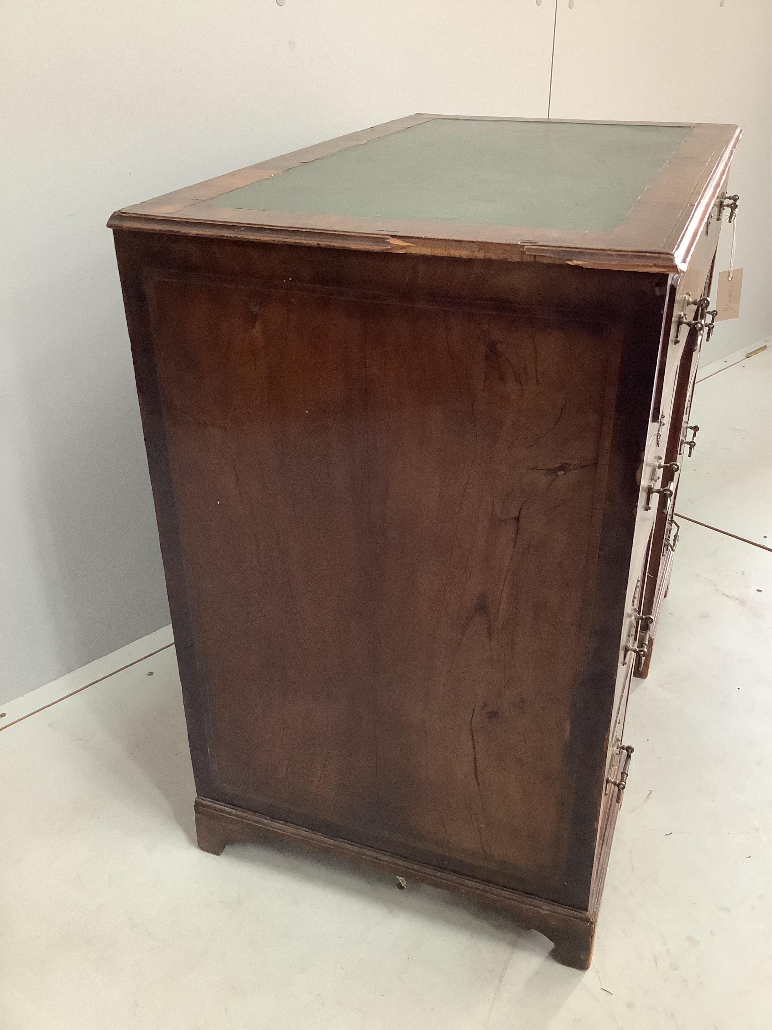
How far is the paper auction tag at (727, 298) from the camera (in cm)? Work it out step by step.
Edge pixels: (734, 268), (729, 319)
Real span ≈ 10.3 cm
Apparent span = √((734 - 729)² + (319 - 268)²) = 51 px
Focal length ≈ 890 px
Distance from the camera = focal length × real span / apparent span = 890 × 10.3 / 51 = 179.7 cm
